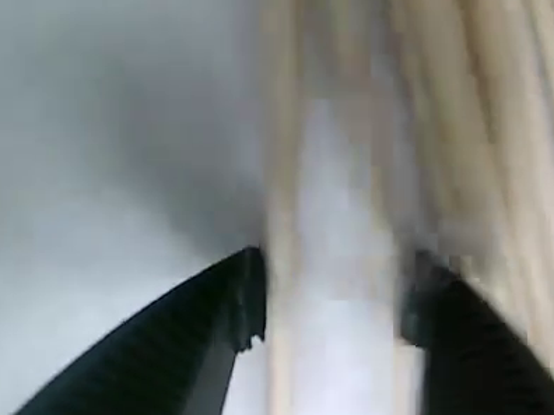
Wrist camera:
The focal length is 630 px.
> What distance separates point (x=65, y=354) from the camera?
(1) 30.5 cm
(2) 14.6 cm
(2)
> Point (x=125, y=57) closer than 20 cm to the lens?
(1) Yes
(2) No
(1)
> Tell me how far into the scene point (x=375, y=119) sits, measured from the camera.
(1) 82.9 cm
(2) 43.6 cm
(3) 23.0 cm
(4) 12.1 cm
(4)
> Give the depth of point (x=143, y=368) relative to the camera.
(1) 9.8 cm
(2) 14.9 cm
(1)
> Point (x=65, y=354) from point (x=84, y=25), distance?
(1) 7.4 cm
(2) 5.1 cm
(1)
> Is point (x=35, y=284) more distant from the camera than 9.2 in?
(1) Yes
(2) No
(2)
